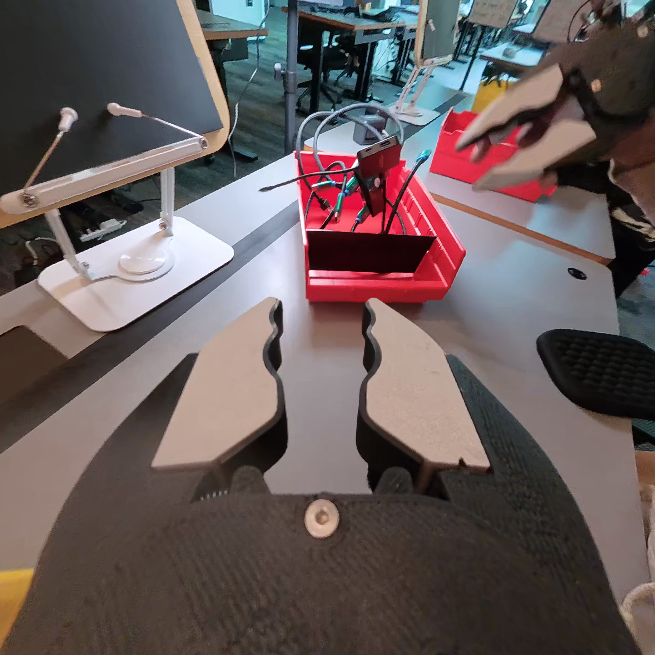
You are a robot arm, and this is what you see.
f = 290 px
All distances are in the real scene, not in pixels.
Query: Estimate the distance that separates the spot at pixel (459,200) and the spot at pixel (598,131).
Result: The straight-line distance between the spot at pixel (459,200) and the spot at pixel (598,131) is 0.458 m.
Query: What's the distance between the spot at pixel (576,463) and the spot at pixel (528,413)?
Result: The actual distance between the spot at pixel (576,463) and the spot at pixel (528,413) is close to 0.063 m.
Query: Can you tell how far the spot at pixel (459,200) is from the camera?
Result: The spot at pixel (459,200) is at a depth of 0.669 m.
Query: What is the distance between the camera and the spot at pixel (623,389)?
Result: The spot at pixel (623,389) lies at roughly 0.376 m from the camera.
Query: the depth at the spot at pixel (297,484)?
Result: By my estimate, the spot at pixel (297,484) is 0.280 m from the camera.
